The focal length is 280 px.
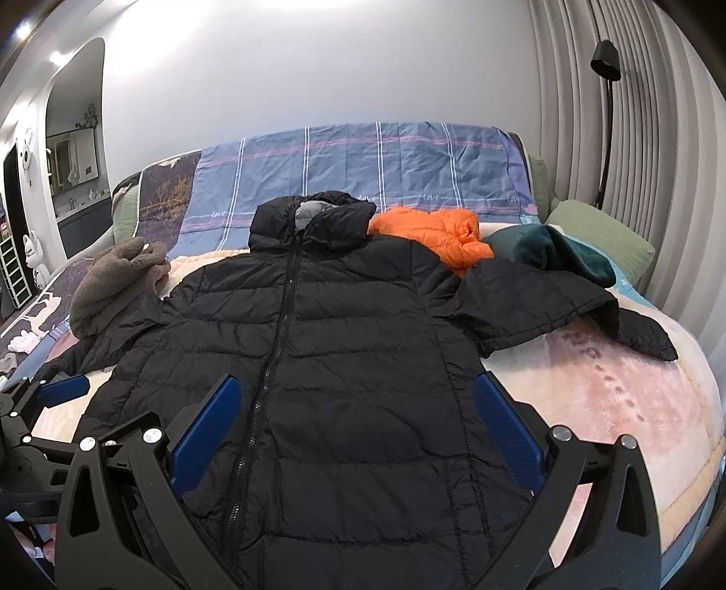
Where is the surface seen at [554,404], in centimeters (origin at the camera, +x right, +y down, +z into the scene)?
(19.6, 10.8, 21.5)

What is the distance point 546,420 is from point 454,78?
1.498 meters

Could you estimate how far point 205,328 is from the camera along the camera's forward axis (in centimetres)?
35.3

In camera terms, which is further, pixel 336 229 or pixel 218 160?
pixel 218 160

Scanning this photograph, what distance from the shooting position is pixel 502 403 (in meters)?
0.084

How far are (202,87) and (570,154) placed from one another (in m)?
1.950

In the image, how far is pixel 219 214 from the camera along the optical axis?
3.332 ft

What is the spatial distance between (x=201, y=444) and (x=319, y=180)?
43.69 inches

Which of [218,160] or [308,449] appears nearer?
[308,449]

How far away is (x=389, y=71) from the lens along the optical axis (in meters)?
1.023

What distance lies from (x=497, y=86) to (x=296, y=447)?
1678 mm

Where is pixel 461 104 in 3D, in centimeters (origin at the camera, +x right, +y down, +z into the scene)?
(51.1, -96.3, 109.2)

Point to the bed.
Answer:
(635, 408)

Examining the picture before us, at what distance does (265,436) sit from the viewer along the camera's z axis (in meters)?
0.213

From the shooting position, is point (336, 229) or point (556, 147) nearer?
point (336, 229)

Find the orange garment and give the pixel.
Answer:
[436, 236]

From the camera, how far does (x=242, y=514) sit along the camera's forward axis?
146mm

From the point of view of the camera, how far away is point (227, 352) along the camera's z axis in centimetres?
31.9

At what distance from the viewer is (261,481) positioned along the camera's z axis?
174mm
